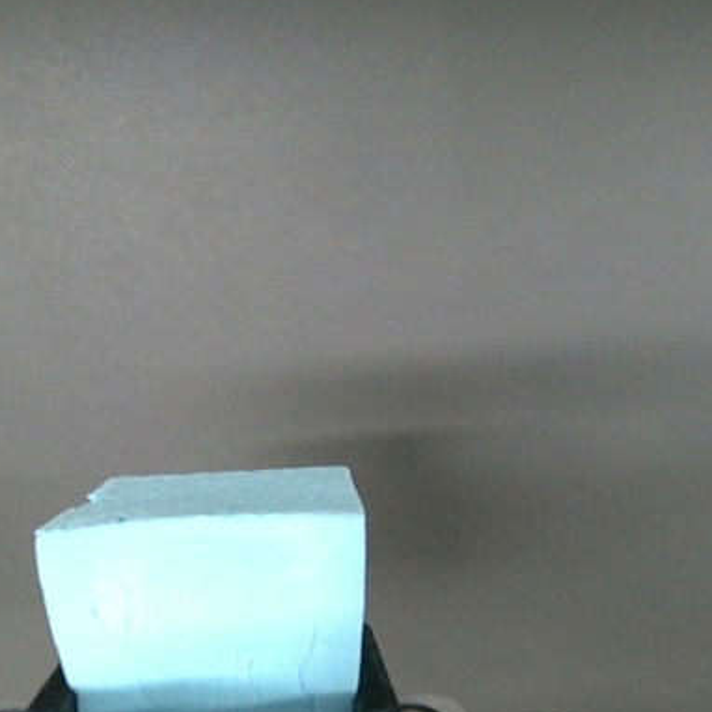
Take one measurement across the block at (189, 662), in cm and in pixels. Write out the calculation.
Actual span ≈ 5.4 cm
Edges: (62, 662), (358, 662)
Span in the image = 358 − 62 = 296 px
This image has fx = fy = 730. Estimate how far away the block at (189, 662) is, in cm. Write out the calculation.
Distance from the camera = focal length × actual span / span in the image = 730 × 5.4 / 296 = 13.3 cm
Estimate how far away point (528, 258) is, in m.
0.327
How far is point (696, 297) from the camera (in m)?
0.331
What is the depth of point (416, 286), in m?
0.330
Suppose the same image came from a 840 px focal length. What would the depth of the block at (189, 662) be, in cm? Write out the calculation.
Distance from the camera = focal length × actual span / span in the image = 840 × 5.4 / 296 = 15.3 cm
